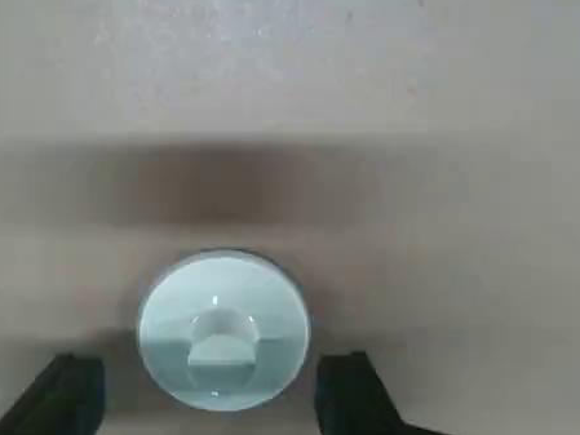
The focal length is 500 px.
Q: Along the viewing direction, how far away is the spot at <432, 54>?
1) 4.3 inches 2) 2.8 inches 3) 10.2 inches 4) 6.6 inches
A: 4
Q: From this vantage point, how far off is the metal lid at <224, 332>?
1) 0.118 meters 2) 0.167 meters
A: 2
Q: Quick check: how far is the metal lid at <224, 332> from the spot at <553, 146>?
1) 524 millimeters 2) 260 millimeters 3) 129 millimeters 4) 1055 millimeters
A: 3
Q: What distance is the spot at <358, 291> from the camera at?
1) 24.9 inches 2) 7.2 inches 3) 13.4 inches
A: 2
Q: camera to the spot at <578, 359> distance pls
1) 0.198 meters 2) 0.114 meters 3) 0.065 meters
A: 1
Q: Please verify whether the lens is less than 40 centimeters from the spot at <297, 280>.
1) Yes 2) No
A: 1
